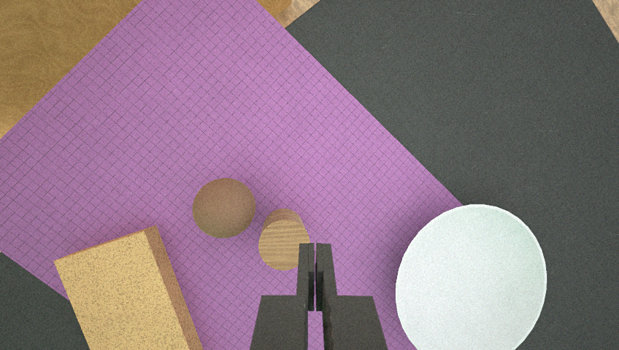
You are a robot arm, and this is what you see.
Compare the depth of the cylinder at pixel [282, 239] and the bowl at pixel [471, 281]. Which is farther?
The bowl.
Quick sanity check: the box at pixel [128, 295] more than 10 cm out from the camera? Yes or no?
Yes.
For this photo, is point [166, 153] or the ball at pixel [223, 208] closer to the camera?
The ball at pixel [223, 208].
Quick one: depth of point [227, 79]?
Around 25.3 cm.
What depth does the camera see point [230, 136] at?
Around 25.5 cm.
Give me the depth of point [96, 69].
Around 23.7 cm.
